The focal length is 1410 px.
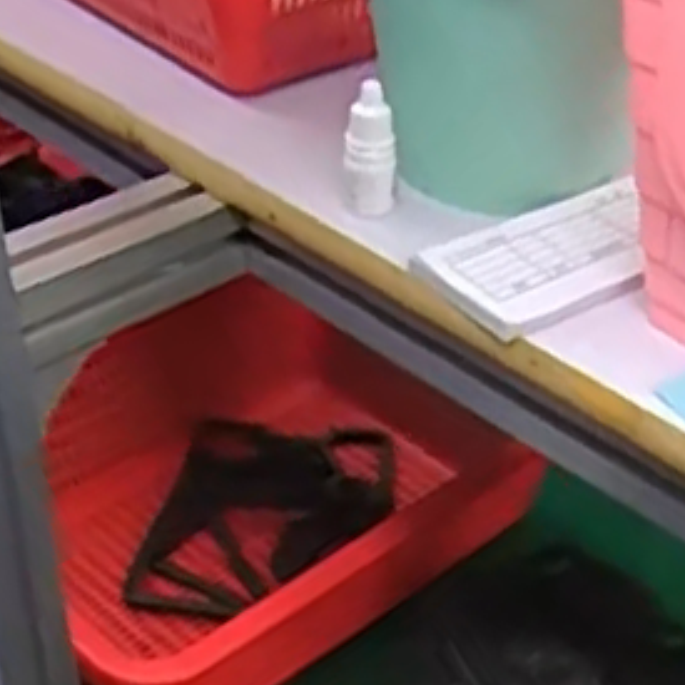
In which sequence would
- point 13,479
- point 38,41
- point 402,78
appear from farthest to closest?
point 38,41, point 13,479, point 402,78

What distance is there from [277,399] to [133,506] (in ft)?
0.43

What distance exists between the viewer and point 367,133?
57.7 cm

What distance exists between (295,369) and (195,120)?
0.37 meters

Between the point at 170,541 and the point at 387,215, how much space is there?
438 millimetres

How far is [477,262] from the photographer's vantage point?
560mm

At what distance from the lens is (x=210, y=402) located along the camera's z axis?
40.93 inches

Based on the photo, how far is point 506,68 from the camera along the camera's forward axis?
56.7cm

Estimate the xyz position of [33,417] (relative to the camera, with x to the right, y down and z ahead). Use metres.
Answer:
(-0.131, 0.032, 0.622)

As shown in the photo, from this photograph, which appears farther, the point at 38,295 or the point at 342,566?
the point at 342,566

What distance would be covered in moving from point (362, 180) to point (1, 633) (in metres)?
0.31

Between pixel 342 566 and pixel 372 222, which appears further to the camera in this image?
pixel 342 566

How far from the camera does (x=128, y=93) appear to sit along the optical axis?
2.430ft

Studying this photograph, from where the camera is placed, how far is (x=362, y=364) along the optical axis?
1099 millimetres

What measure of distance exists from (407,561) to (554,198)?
1.144 feet

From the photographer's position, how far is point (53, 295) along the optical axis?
1.955 feet

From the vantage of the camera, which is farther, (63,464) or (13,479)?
(63,464)

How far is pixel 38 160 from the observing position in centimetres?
130.1

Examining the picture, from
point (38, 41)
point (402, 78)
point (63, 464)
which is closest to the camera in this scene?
point (402, 78)

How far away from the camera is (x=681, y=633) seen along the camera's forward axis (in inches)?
31.23

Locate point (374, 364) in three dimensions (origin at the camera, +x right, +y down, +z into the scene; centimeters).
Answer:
(2.5, 1.7, 110.2)

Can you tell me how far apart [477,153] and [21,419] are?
0.739ft

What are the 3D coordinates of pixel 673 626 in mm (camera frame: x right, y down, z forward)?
(191, 164, 797)
